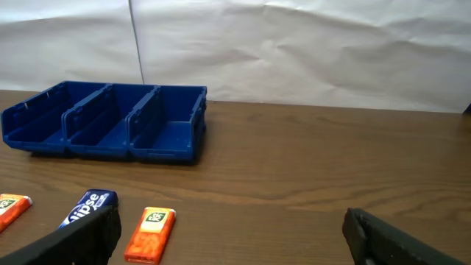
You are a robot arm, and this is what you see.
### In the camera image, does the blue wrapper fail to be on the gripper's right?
yes

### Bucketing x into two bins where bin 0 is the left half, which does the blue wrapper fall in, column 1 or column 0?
column 0

